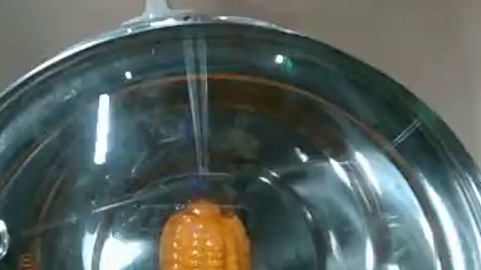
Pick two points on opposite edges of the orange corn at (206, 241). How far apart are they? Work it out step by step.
True size ≈ 4.2 cm
Edges: (160, 246), (246, 237)
Apparent size = √((246 − 160)² + (246 − 237)²) = 86 px
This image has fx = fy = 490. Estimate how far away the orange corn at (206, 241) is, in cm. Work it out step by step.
Distance from the camera = focal length × true size / apparent size = 490 × 4.2 / 86 = 23.9 cm
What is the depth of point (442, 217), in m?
0.191
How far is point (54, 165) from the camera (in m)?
0.201
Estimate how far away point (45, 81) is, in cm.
17.5
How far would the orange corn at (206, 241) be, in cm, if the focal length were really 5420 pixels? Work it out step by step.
Distance from the camera = focal length × true size / apparent size = 5420 × 4.2 / 86 = 264.7 cm
